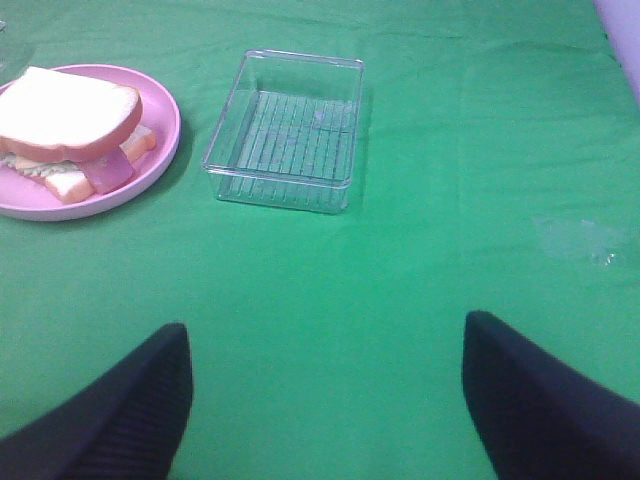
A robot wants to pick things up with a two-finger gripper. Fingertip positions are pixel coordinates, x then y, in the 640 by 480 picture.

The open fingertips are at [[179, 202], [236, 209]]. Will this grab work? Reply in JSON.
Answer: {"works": false, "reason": "misses"}

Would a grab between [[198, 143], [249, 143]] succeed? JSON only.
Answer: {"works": true}

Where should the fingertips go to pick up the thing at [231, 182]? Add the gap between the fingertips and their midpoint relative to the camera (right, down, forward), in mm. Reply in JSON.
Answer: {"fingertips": [[217, 109], [248, 130]], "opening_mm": 48, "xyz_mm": [-92, -107, 526]}

